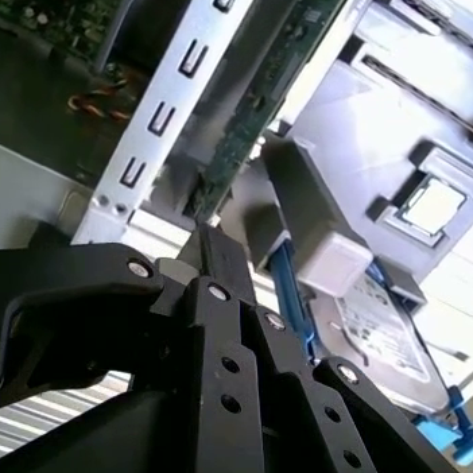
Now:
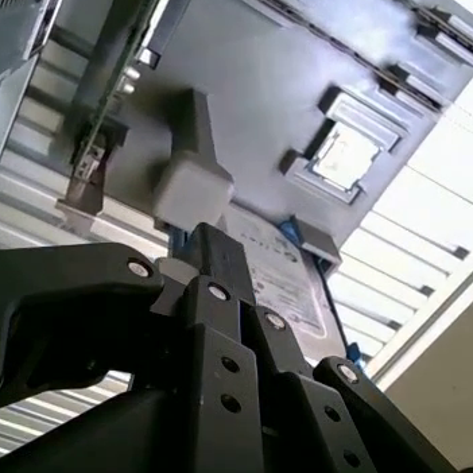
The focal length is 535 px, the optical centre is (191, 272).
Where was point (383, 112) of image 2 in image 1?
[472, 164]
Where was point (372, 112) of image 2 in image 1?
[462, 164]
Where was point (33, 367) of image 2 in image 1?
on the gripper
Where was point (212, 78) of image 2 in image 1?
[317, 136]
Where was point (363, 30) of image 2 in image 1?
[459, 91]
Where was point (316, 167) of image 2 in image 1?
[405, 215]
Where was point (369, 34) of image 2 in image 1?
[464, 94]
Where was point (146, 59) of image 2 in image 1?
[274, 128]
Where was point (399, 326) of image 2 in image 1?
[466, 357]
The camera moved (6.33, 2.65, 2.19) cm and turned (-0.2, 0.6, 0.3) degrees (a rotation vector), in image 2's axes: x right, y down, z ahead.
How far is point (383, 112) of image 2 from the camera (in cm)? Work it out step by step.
In image 1: (472, 164)
Lens distortion: small
With the camera's turn undone = (472, 164) rotated by (0.2, -0.6, -0.3) degrees = (465, 161)
Shift in x = 465 - 383 = 82 px
Pixels from centre = 465 - 191 = 274 px
Depth = (focal length × move right - pixels from centre × move ahead) / shift = (535 × 6.33 - 274 × 2.19) / 82 = (3386.55 - 600.06) / 82 = 2786.49 / 82 = 34.0 cm
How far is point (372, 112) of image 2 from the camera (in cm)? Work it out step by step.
In image 1: (462, 164)
Lens distortion: small
With the camera's turn undone = (462, 164) rotated by (0.2, -0.6, -0.3) degrees = (455, 161)
Shift in x = 455 - 372 = 83 px
Pixels from centre = 455 - 191 = 264 px
Depth = (focal length × move right - pixels from centre × move ahead) / shift = (535 × 6.33 - 264 × 2.19) / 83 = (3386.55 - 578.16) / 83 = 2808.39 / 83 = 33.8 cm
